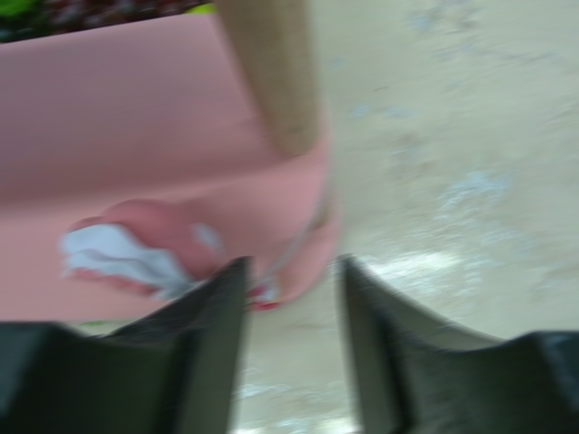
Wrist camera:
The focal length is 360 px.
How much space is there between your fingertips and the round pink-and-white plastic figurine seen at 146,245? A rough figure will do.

2 inches

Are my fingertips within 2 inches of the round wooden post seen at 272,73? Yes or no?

No

